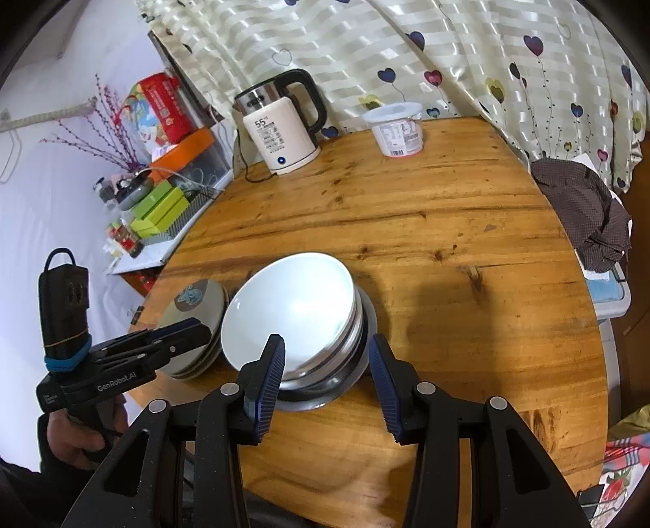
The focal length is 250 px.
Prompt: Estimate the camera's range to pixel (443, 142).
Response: ~41.4 cm

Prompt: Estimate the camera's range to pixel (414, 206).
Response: ~31.7 cm

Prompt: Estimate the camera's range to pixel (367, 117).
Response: ~39.2 cm

